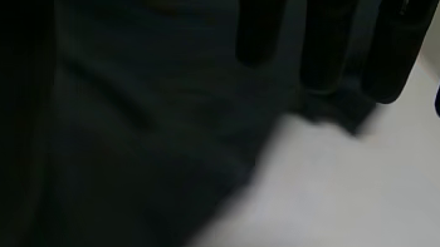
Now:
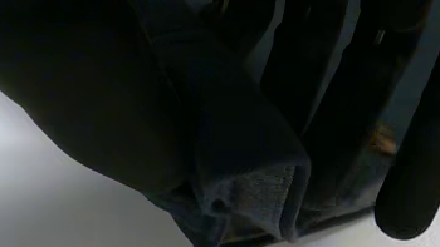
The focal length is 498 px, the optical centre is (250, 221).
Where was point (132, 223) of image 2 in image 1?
out of view
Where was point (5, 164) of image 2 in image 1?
out of view
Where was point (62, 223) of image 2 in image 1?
out of view
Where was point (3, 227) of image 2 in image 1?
out of view
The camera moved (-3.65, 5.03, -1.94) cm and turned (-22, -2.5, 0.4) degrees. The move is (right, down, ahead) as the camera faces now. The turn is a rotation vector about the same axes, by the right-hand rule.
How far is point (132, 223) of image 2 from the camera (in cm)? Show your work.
Same point in image 1: out of view, so can't triangulate
Estimated depth ≈ 18.3 cm
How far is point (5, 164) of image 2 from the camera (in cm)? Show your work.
Same point in image 1: out of view, so can't triangulate
Estimated depth ≈ 16.9 cm
